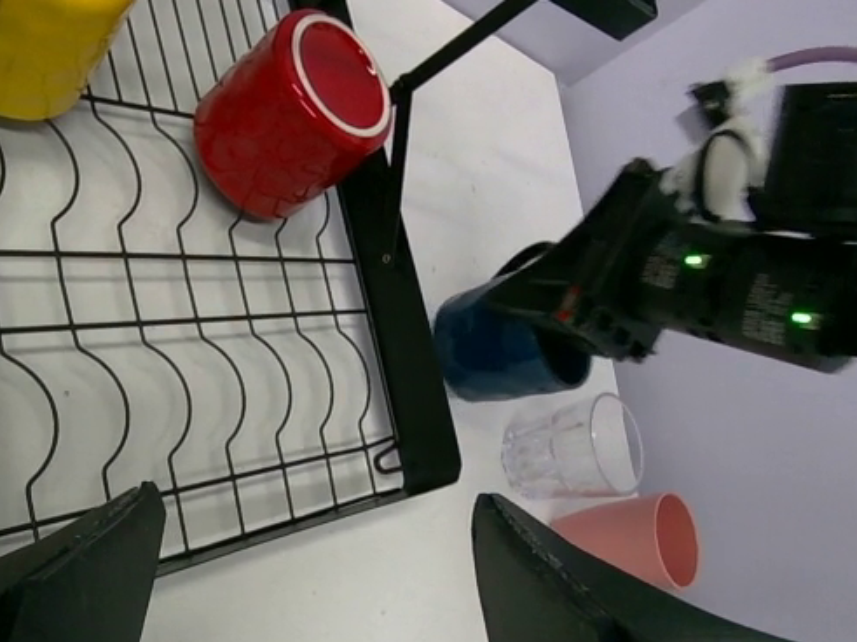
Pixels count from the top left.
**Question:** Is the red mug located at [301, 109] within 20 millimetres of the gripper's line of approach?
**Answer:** no

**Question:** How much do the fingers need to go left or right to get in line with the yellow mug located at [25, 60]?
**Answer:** 0.137 metres to the left

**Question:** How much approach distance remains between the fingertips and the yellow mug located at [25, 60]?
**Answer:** approximately 0.228 metres

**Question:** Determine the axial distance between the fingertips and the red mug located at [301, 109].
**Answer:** approximately 0.266 metres

